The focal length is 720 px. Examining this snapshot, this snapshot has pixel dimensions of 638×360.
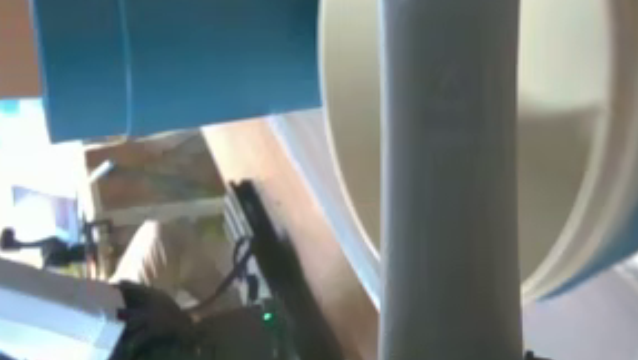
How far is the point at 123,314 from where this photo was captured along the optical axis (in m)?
0.587

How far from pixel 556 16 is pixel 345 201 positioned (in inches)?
4.41

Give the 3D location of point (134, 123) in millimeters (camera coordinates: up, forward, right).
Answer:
(24, 313, -75)

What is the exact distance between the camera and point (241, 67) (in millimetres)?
321

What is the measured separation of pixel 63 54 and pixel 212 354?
1.263ft

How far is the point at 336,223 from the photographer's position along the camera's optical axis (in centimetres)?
31.1

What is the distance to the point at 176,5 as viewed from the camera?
0.993 feet

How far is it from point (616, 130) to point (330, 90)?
0.514ft

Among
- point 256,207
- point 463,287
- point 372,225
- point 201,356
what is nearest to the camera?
point 463,287

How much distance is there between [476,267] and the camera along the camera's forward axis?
8.6 cm

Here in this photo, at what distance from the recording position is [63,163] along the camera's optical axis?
9.270 feet

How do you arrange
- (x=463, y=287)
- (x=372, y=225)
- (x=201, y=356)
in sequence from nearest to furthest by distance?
1. (x=463, y=287)
2. (x=372, y=225)
3. (x=201, y=356)

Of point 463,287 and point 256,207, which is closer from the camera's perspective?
point 463,287

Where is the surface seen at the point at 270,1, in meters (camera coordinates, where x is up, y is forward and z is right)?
(0.079, 0.322, -0.021)

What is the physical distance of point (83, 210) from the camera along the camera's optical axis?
8.511ft

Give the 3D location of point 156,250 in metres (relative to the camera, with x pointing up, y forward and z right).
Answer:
(-0.155, 1.705, -0.357)

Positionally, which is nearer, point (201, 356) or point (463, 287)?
point (463, 287)

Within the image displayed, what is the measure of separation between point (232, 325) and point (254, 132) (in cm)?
21.6

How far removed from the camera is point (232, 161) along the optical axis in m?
0.852

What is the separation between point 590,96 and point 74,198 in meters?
2.692

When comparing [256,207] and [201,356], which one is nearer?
[201,356]

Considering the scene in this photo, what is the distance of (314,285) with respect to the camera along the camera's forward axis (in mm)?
631

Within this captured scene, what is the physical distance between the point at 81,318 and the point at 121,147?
2.247m
